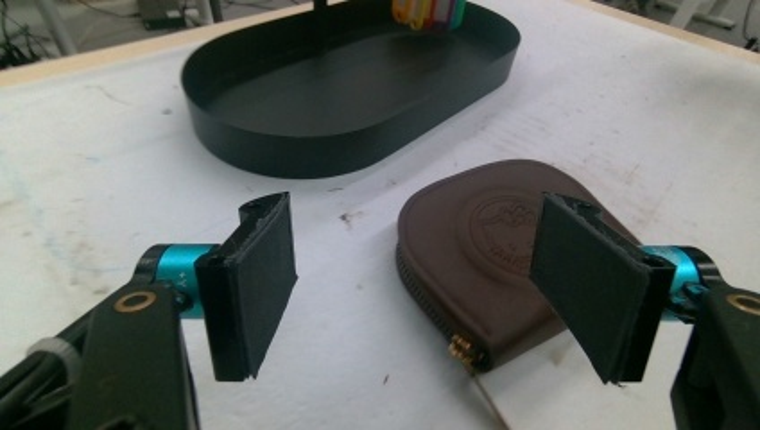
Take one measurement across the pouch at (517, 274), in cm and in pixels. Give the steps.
Physical span ≈ 8.7 cm
Endpoints: (463, 172), (551, 336)
Apparent span = √((551 − 463)² + (336 − 172)²) = 186 px
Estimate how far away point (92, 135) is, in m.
0.24
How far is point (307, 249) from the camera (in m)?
0.20
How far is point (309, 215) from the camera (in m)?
0.21
